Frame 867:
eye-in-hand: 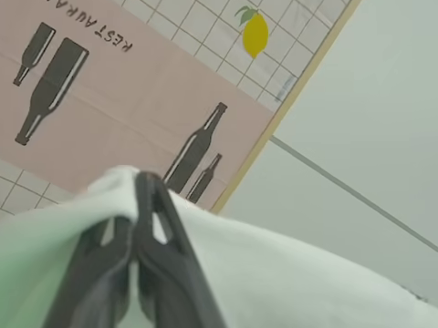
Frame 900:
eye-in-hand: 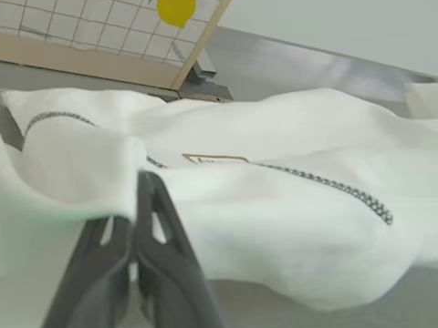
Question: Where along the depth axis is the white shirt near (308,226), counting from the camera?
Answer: 0.153 meters

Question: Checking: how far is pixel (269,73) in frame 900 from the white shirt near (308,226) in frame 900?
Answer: 1.144 meters

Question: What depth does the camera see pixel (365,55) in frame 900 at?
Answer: 1.385 meters

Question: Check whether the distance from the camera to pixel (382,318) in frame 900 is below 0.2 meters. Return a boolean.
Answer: False

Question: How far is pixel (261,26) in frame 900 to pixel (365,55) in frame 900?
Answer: 0.381 meters

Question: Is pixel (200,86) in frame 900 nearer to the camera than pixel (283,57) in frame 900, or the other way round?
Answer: Pixel (200,86) in frame 900

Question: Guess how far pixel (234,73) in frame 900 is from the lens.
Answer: 1.171 meters

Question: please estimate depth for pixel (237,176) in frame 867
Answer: 0.832 meters

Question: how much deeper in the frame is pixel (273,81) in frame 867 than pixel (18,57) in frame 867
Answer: 0.194 meters

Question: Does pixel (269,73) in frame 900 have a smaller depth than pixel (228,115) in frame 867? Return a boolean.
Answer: False

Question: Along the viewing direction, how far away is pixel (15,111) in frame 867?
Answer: 0.637 meters

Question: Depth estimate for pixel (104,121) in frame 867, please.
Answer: 0.702 meters

